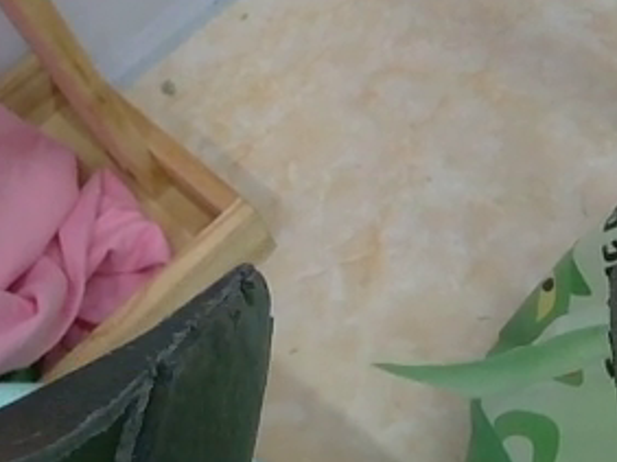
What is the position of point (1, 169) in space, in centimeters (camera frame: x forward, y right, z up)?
(55.1, -18.5, 3.8)

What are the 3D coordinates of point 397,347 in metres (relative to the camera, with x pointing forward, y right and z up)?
(0.538, 0.056, -0.072)

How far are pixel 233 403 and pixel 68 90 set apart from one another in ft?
1.462

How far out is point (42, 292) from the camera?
0.495 metres

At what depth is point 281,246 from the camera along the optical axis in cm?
59.2

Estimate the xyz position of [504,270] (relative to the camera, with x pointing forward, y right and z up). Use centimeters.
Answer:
(54.6, 12.7, -2.5)

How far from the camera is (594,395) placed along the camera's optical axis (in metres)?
0.319

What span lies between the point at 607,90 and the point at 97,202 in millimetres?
363

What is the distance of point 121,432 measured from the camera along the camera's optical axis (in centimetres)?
8.8

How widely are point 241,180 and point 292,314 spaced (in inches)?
4.51

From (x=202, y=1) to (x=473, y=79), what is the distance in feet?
0.801

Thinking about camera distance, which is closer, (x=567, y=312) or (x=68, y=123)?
(x=567, y=312)

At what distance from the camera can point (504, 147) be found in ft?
1.933

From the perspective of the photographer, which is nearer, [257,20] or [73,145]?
[73,145]

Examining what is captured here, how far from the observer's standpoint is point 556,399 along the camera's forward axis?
336mm

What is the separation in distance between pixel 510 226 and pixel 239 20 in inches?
11.52

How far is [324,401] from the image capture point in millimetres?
533

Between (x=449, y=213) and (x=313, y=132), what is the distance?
124 mm

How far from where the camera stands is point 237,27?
701 millimetres

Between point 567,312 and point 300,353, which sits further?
point 300,353

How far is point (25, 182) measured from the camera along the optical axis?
0.568 m

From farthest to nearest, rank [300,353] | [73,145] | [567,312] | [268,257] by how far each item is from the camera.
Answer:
[73,145], [268,257], [300,353], [567,312]

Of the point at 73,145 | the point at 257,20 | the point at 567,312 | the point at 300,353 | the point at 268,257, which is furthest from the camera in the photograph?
the point at 257,20
